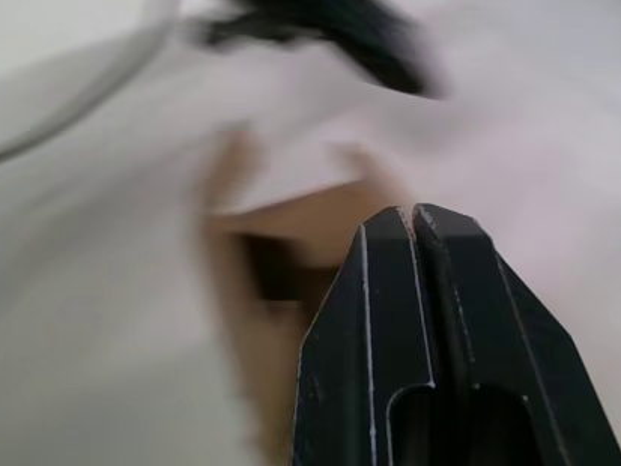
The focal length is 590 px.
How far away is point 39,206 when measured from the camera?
32.7 cm

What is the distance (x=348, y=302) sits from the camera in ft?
0.228

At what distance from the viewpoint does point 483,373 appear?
0.060 metres

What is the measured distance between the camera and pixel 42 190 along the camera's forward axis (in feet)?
1.092

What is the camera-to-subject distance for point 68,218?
0.317 meters

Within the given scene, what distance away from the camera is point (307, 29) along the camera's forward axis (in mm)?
261

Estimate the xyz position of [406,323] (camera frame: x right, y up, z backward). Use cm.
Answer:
(1.1, -1.0, -6.6)

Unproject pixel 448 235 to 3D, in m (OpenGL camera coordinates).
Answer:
(0.018, 0.000, -0.076)

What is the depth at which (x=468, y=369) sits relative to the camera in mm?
61

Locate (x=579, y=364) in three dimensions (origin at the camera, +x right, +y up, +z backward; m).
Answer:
(0.029, -0.014, -0.062)

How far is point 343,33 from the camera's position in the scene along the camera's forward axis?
250 mm

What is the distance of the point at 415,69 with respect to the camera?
0.252 metres
